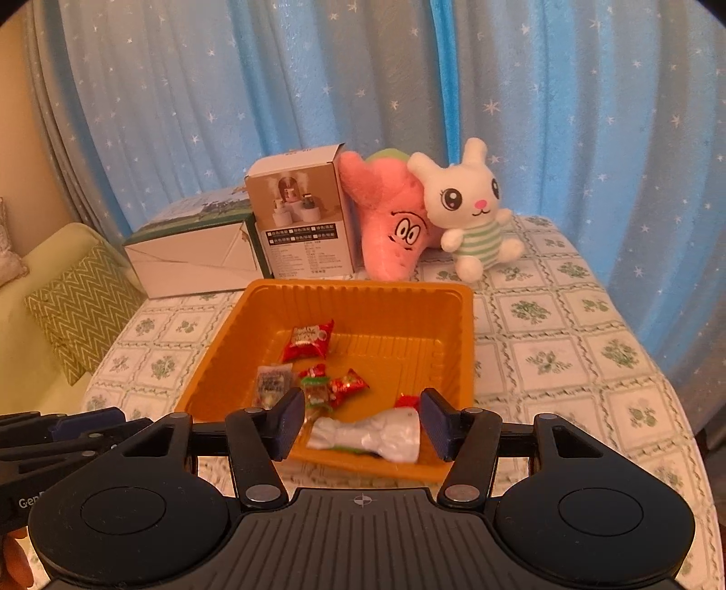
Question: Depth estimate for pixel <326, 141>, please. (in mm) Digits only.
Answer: 688

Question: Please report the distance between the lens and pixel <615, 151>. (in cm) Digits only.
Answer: 48.3

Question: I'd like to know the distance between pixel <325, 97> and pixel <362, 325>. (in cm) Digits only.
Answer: 52.4

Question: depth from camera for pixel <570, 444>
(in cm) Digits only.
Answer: 7.1

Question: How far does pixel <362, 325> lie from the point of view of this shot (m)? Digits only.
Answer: 0.408

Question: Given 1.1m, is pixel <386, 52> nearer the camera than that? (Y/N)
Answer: Y.

